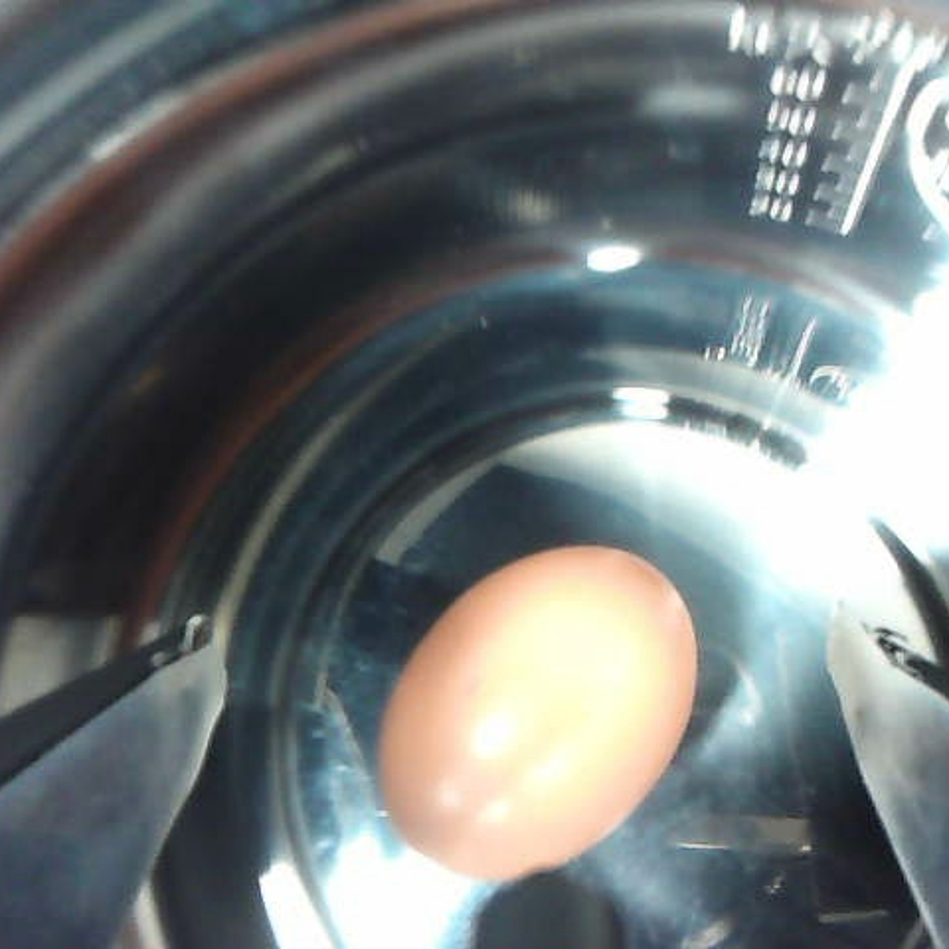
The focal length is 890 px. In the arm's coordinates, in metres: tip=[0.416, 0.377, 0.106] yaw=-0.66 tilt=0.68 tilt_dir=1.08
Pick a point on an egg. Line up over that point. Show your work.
Egg: at (538, 712)
Where the gripper would land: (532, 643)
Offset right in the picture ≈ 0.002 m
Offset up in the picture ≈ -0.010 m
Picture right, in the arm's axes = (cos(yaw), sin(yaw)) = (cos(-0.66), sin(-0.66)) = (0.790, -0.613)
Picture up, in the arm's axes = (-sin(yaw), cos(yaw)) = (0.613, 0.790)
Move = offset right × picture right + offset up × picture up = 0.002 × (0.790, -0.613) + (-0.010) × (0.613, 0.790) = (-0.005, -0.009) m
Target = tip + move = (0.416, 0.377) + (-0.005, -0.009) = (0.411, 0.368) m
Distance to move = √((-0.005)² + (-0.009)²) = 0.010 m
Lined up before the move (within 0.02 m)? 0.010 < 0.02, so yes
